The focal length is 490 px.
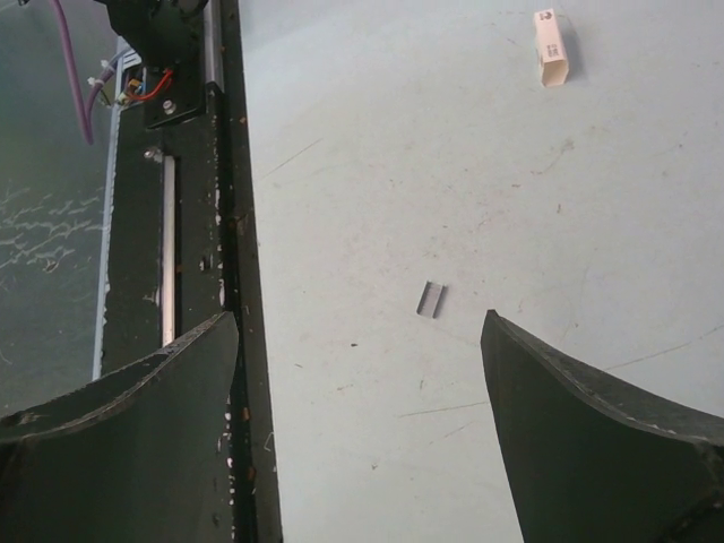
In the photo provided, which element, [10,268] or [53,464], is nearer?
[53,464]

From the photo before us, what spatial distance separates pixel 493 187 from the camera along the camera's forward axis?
382 mm

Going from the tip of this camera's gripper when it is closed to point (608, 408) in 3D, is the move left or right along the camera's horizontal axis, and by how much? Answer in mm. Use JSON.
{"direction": "right", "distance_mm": 42}

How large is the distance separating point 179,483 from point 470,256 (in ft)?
0.965

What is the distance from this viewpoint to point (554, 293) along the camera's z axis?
1.107 ft

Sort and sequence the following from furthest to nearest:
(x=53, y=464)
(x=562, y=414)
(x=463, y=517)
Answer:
(x=463, y=517), (x=562, y=414), (x=53, y=464)

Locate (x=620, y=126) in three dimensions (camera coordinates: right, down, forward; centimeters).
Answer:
(19.8, -11.2, 37.2)

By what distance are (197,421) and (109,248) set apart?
1.357 ft

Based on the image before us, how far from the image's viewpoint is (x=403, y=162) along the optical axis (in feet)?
1.360

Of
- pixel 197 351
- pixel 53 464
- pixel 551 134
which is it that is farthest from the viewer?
pixel 551 134

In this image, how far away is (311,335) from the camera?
14.89 inches

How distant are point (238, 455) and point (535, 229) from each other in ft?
0.905

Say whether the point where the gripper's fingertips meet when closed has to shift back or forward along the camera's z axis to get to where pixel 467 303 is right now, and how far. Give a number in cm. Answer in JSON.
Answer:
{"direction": "forward", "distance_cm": 20.3}

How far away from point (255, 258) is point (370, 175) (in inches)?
4.86

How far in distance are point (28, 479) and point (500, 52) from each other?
462mm

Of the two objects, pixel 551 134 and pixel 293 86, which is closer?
pixel 551 134

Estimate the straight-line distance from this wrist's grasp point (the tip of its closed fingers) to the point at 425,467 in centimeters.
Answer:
20.7

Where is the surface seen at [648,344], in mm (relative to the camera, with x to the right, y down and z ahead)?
(183, 47, 309)

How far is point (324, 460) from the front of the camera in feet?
1.113

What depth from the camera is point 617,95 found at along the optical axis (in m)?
0.381

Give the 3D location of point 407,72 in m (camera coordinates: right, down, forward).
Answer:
(0.042, -0.184, 0.452)

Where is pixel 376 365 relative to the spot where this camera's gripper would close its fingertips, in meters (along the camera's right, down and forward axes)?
(0.012, 0.052, 0.205)

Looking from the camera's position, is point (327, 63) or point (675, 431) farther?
point (327, 63)

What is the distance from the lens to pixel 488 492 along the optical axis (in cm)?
30.3

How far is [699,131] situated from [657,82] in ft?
0.179

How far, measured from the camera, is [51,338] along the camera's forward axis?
17.55 inches

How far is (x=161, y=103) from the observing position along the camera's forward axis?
0.520m
